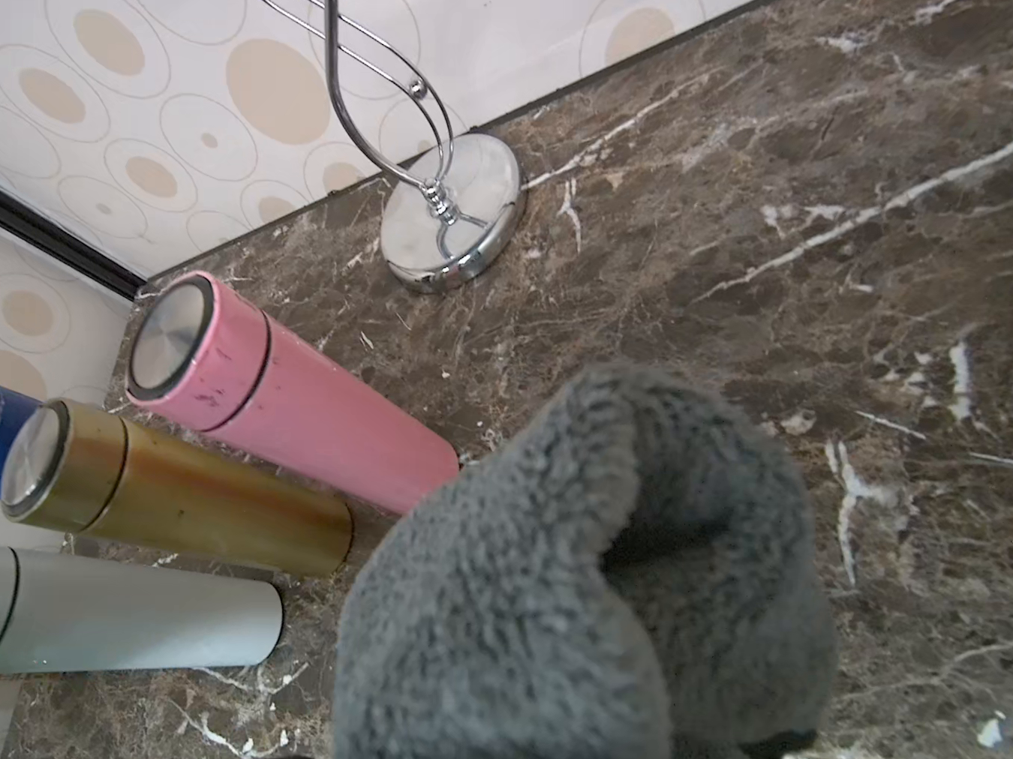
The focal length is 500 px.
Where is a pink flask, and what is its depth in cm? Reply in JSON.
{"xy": [226, 372], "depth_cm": 21.3}
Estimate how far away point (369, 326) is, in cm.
48.6
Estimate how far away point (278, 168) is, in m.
0.599
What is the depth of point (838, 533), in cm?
26.0
